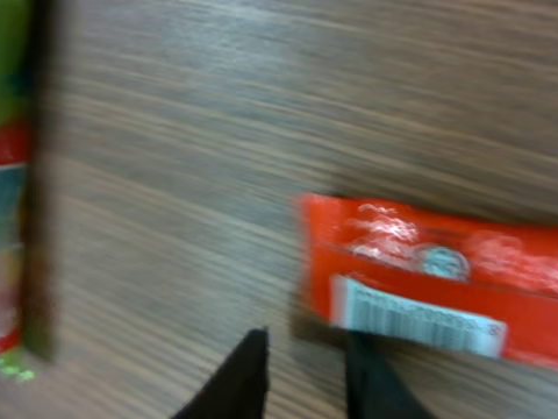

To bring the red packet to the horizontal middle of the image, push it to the left.
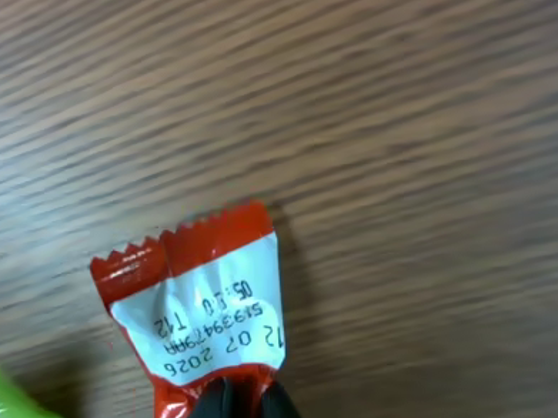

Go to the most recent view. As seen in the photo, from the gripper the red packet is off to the left.
